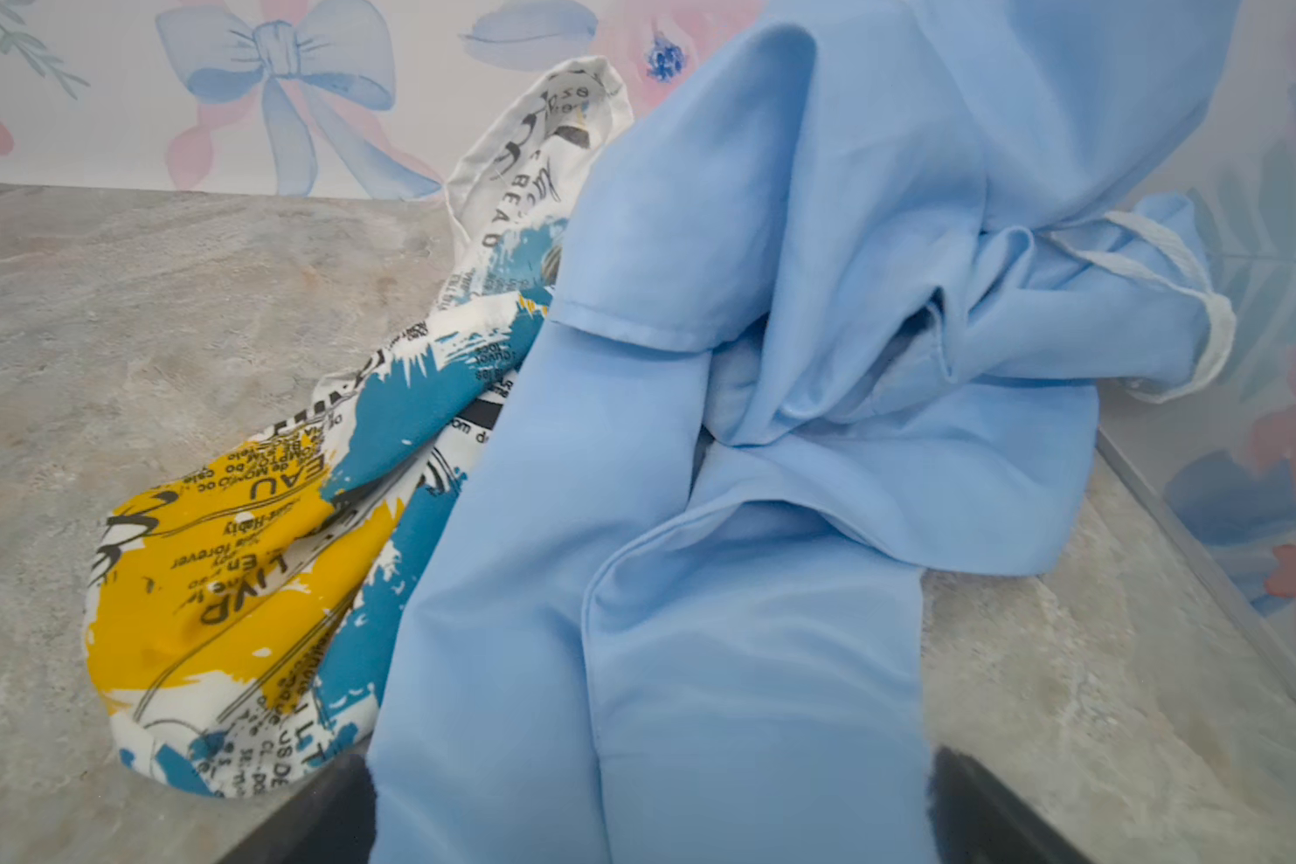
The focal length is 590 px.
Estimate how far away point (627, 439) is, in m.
0.182
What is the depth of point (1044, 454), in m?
0.225
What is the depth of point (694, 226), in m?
0.176
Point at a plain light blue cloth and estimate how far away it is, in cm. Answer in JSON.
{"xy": [649, 756], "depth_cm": 15.0}
